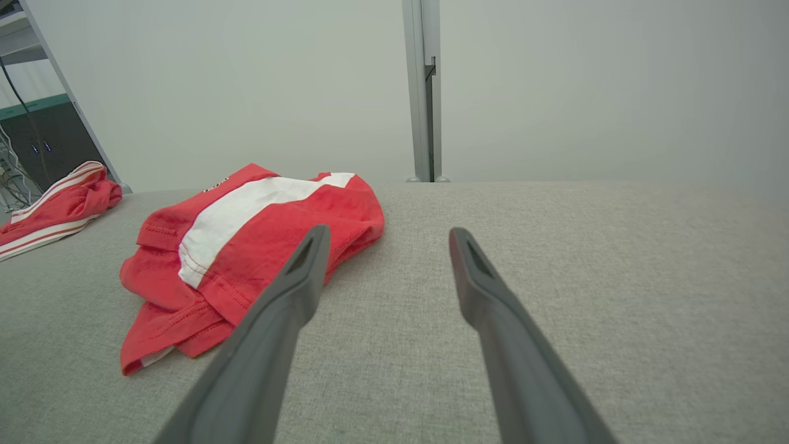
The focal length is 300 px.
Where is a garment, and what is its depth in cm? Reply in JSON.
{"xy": [217, 242], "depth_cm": 22.4}
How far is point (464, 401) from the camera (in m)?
0.166
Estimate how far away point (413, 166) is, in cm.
71.9
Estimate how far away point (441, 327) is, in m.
0.207
